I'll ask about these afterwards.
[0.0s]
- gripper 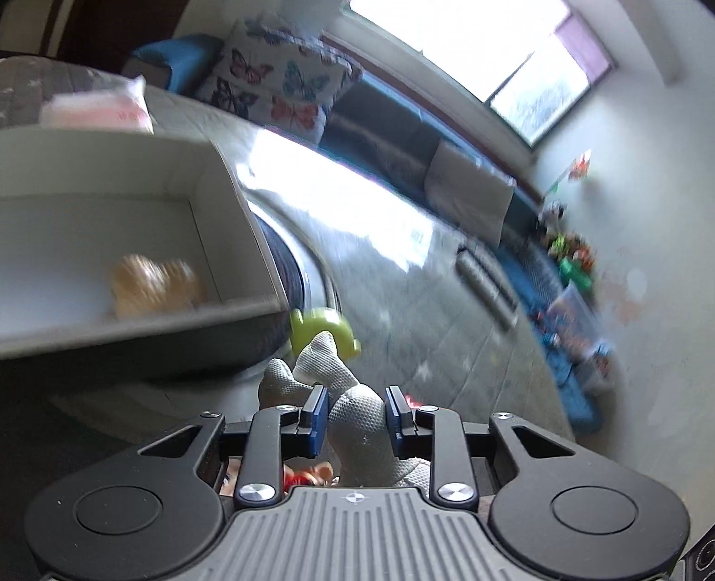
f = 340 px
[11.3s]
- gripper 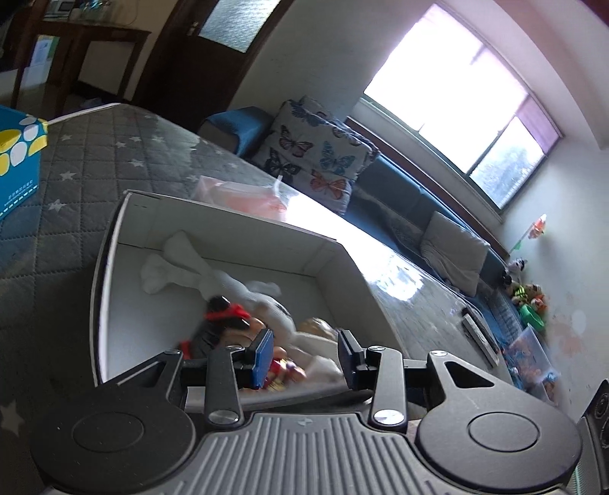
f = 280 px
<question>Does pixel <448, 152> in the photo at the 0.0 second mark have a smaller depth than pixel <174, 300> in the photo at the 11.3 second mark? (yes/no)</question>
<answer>no</answer>
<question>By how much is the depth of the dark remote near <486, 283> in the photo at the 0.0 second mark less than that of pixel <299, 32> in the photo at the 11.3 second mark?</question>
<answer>2.8 feet</answer>
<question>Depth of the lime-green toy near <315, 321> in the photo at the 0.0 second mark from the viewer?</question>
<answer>approx. 0.8 feet</answer>
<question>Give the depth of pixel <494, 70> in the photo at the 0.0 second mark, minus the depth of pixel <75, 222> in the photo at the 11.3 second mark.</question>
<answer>6.6 feet</answer>
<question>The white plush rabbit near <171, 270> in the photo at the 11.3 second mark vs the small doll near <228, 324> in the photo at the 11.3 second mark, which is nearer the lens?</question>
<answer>the small doll</answer>
